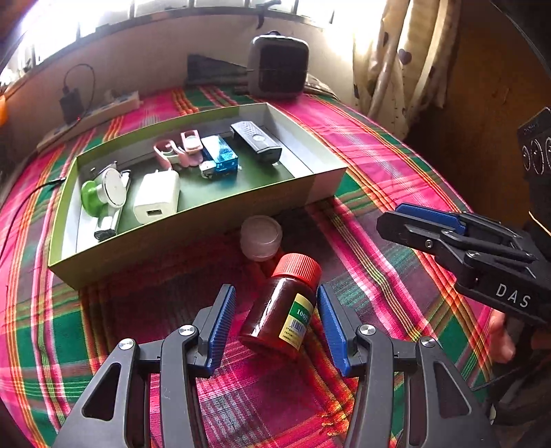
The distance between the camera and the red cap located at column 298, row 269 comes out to 11.3 cm.
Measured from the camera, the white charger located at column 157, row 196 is 13.7 cm away.
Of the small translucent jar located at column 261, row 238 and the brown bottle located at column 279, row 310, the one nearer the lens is the brown bottle.
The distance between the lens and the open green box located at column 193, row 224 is 12.6 cm.
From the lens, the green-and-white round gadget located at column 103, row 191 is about 11.9 cm away.
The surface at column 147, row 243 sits 11.5 cm from the camera.
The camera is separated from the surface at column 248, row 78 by 31.6 cm.
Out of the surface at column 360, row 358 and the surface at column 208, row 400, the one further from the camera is the surface at column 208, row 400.
